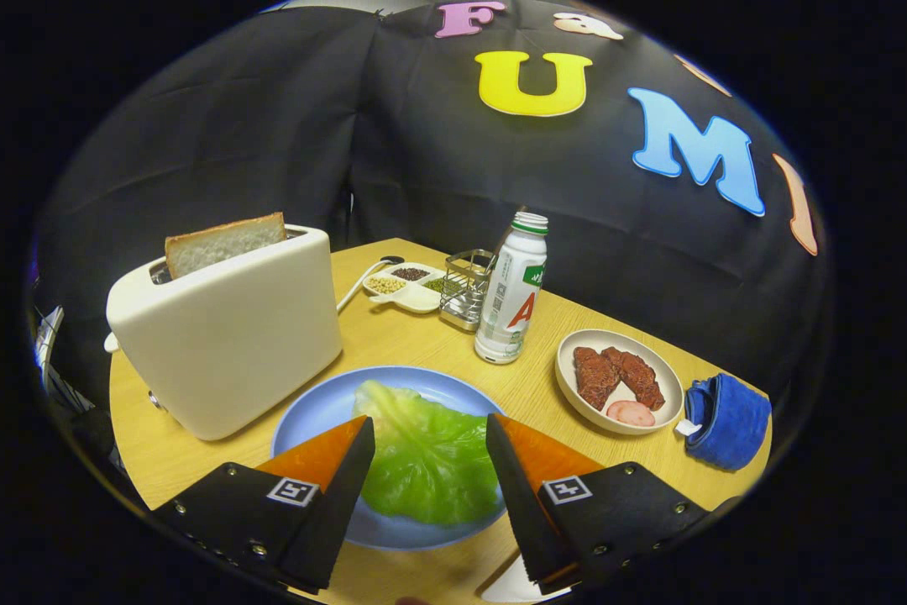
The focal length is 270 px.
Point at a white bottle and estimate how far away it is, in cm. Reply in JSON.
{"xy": [516, 276], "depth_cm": 28.9}
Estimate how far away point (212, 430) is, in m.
0.180
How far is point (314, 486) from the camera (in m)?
0.066
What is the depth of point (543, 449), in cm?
9.9
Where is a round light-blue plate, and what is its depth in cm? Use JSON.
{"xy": [318, 410], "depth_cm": 25.0}
